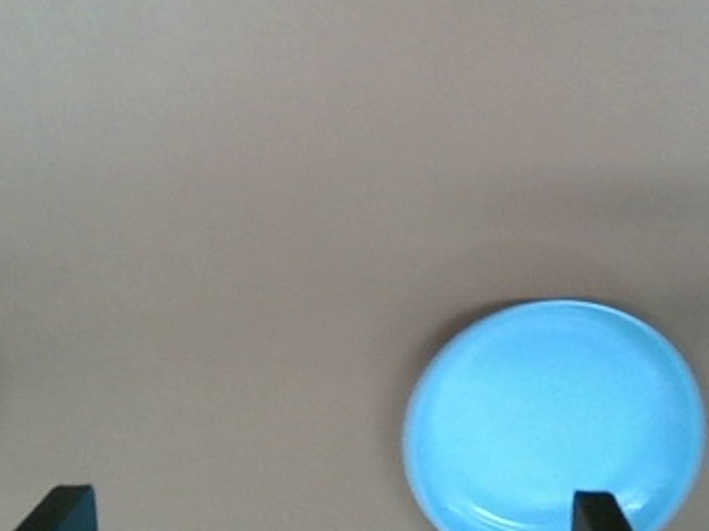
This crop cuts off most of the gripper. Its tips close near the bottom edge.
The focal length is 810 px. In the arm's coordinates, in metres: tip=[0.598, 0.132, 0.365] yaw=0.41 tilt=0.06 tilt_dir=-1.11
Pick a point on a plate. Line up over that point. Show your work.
Plate: at (555, 432)
Where the gripper would land: (370, 206)
Error right in the picture ~ 0.123 m
Error up in the picture ~ -0.158 m
Picture right, in the arm's axes = (cos(yaw), sin(yaw)) = (cos(0.41), sin(0.41)) = (0.917, 0.399)
Picture up, in the arm's axes = (-sin(yaw), cos(yaw)) = (-0.399, 0.917)
Move = error right * picture right + error up * picture up = 0.123 * (0.917, 0.399) + (-0.158) * (-0.399, 0.917) = (0.176, -0.096) m
New position = tip + move = (0.598, 0.132) + (0.176, -0.096) = (0.774, 0.036) m
Distance to move = sqrt(0.176**2 + (-0.096)**2) = 0.200 m
Lined up before the move (within 0.02 m)? 0.200 >= 0.02, so no
